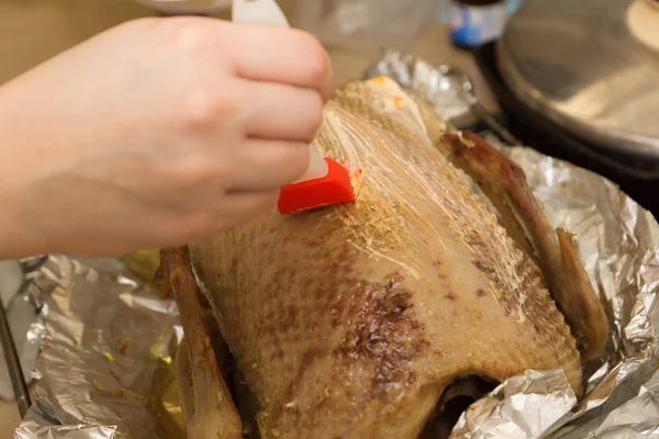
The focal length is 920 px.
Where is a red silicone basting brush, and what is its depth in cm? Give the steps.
Pixel: (317, 191)
Endpoints: (277, 205), (352, 179)
Size in the image = sqrt((352 - 277)**2 + (205 - 179)**2) = 79 px
Actual size ~ 3.6 cm
Distance from the camera = focal length * actual size / size in the image = 920 * 3.6 / 79 = 41.9 cm
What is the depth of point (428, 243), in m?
0.42
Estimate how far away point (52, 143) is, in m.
0.33
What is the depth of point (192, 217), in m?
0.34
